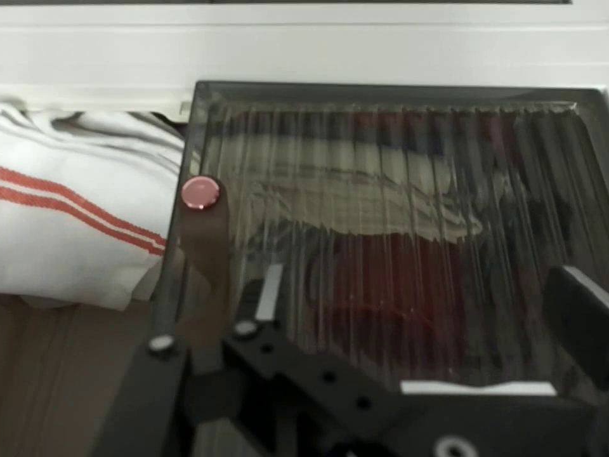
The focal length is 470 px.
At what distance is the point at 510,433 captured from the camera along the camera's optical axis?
8.5 centimetres

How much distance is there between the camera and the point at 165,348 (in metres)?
0.106

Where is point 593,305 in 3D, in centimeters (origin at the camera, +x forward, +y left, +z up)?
(12.9, -8.2, -2.2)

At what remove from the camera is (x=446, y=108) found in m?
0.229

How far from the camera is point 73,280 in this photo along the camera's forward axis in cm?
36.5

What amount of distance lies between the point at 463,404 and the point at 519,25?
8.68 inches

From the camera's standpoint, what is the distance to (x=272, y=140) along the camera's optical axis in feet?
0.740

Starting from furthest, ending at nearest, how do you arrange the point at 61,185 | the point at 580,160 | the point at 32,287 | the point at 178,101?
the point at 32,287
the point at 61,185
the point at 178,101
the point at 580,160

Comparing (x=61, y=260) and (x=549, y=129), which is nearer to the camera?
(x=549, y=129)

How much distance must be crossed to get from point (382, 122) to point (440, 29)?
0.061 meters

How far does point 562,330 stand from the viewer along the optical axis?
0.146 m

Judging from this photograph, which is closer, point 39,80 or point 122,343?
point 39,80

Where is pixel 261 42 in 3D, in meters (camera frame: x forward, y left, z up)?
(0.248, 0.022, 0.098)

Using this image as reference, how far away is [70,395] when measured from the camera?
0.433 m

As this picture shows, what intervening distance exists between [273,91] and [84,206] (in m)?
0.171

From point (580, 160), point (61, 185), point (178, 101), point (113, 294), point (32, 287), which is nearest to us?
point (580, 160)

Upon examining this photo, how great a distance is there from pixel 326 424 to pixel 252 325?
0.037 metres

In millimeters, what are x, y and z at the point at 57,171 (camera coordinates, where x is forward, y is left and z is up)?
(293, 151, 35)

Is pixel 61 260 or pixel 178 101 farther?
pixel 61 260

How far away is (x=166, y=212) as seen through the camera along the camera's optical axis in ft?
1.065

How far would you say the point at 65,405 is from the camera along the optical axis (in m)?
0.429

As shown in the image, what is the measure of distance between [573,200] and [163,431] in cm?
19.1

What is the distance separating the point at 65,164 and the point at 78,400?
24.8cm
